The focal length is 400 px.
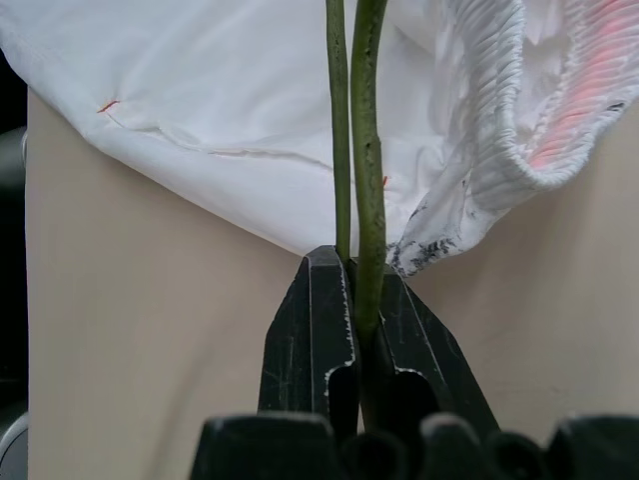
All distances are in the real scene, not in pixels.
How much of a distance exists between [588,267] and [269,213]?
0.412ft

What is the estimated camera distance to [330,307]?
67 millimetres

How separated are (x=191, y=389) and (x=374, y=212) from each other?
0.430ft

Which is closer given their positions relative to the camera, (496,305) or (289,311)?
(289,311)

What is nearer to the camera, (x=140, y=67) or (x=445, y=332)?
(x=445, y=332)

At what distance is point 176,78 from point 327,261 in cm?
16.4

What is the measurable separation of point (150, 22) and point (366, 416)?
8.99 inches

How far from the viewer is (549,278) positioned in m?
0.15

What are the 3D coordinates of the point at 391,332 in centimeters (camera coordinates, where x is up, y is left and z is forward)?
(-1.5, -1.2, 6.4)

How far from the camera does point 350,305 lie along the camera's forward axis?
0.227ft

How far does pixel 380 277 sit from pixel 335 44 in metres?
0.05

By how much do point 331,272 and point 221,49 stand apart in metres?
0.17

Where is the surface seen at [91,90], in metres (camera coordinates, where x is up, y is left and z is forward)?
(0.077, 0.118, 0.205)

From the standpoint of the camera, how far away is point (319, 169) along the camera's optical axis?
0.562 ft

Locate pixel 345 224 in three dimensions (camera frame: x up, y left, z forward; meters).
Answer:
(0.003, -0.006, 0.087)

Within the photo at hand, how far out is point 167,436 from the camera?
0.515ft

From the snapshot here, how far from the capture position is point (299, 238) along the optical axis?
160 millimetres

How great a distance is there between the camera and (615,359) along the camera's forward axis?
0.459ft

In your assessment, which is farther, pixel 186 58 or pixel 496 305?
pixel 186 58

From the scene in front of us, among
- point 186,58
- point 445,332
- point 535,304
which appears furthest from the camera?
point 186,58

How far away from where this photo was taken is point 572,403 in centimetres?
13.9

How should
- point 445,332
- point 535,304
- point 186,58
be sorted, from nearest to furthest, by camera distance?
1. point 445,332
2. point 535,304
3. point 186,58

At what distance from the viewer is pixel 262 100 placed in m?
0.19
